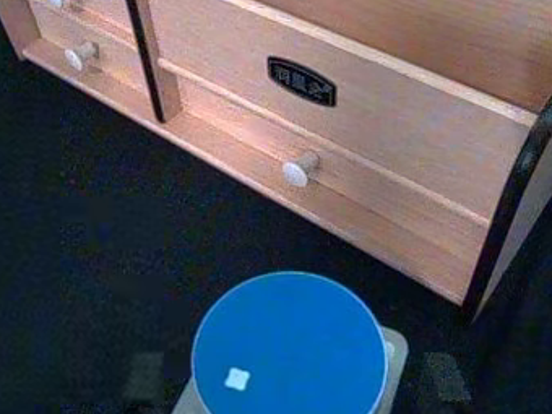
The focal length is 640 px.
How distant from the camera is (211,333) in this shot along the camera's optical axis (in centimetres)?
17.2

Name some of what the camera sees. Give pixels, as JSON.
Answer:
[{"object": "jar", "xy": [288, 367]}]

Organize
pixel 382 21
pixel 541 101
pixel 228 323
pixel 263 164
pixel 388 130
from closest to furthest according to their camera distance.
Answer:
pixel 228 323 → pixel 388 130 → pixel 541 101 → pixel 382 21 → pixel 263 164

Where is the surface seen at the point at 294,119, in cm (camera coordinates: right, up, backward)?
(0.7, 3.4, -24.6)

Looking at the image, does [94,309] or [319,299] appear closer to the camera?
[319,299]

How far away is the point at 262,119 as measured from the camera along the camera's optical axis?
265mm

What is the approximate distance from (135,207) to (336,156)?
0.308 feet

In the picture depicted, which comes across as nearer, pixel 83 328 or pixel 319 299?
pixel 319 299

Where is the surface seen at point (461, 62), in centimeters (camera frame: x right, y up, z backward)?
(7.3, 5.7, -25.0)

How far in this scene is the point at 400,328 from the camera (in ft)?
0.791

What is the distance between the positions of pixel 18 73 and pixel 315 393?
0.266m

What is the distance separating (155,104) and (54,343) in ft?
0.376

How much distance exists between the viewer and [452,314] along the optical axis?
0.244 meters

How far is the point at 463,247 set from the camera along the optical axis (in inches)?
9.42

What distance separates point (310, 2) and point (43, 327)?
17.6cm

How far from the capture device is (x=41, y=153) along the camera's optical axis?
30.6 centimetres

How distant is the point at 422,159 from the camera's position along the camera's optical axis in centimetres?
21.7

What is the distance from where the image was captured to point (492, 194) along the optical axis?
0.207 m
